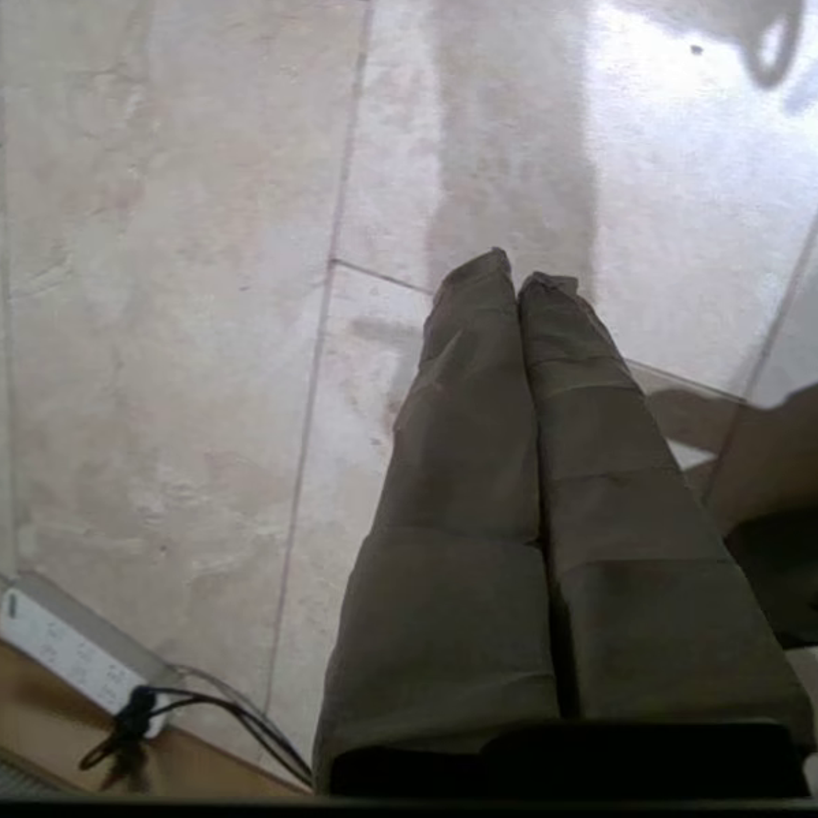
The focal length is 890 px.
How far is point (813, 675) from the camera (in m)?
0.433
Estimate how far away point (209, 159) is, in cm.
74.0
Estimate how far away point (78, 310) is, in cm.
86.1
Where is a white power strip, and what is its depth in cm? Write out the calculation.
Pixel: (47, 624)
Edge pixels: (3, 595), (136, 686)
Size in the image = √((136 − 3)² + (686 − 595)²) = 161 px
True size ≈ 19.4 cm
Distance from the camera = focal length × true size / size in the image = 890 × 19.4 / 161 = 107.2 cm
